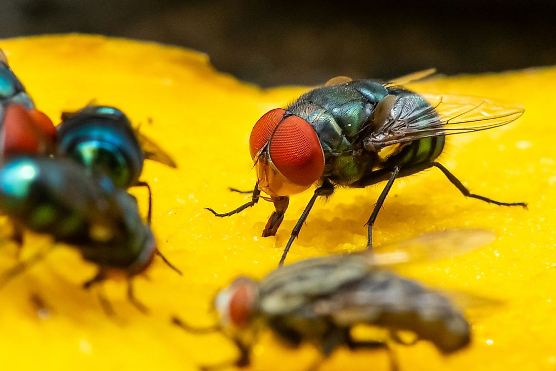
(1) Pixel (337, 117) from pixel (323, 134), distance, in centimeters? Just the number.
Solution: 0.1
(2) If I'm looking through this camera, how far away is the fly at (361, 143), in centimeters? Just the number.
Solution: 3.5
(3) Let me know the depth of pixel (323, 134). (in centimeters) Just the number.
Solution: 3.4
